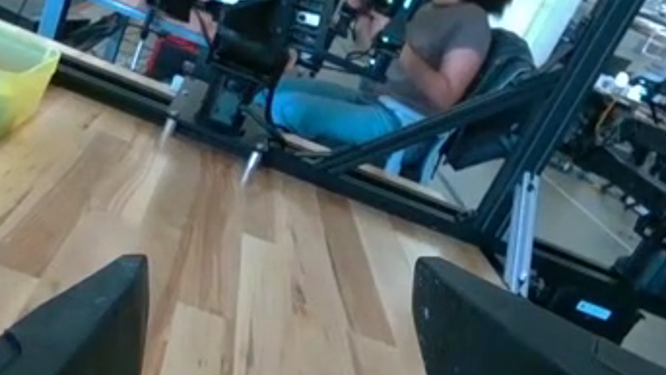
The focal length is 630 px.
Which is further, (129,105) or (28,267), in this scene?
(129,105)

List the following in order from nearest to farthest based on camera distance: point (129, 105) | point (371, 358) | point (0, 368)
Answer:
point (0, 368) → point (371, 358) → point (129, 105)

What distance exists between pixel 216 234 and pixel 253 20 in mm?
225

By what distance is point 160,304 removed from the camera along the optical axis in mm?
406

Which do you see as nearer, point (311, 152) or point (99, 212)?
point (99, 212)

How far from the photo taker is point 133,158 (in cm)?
60.0

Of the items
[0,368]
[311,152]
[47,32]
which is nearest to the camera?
[0,368]

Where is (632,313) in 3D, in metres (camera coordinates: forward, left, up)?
(0.873, -0.377, -0.161)

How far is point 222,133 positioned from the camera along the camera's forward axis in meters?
0.725

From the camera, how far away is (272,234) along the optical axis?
1.919ft

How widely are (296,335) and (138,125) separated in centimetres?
35.2

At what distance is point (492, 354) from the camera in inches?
3.35

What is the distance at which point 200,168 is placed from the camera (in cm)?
65.1

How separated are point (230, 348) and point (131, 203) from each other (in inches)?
7.07

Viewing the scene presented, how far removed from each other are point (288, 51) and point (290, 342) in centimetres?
38.2

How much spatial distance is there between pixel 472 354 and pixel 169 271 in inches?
15.24

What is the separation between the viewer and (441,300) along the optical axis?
3.89 inches

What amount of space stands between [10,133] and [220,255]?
0.735 ft

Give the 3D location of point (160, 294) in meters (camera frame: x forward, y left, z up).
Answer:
(0.418, 0.118, -0.073)

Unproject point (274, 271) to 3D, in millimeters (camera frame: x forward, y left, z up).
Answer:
(523, 50, -69)

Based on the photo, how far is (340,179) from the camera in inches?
30.33

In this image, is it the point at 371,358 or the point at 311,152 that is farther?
the point at 311,152

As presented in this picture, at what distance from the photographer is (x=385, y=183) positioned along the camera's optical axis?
0.822 m
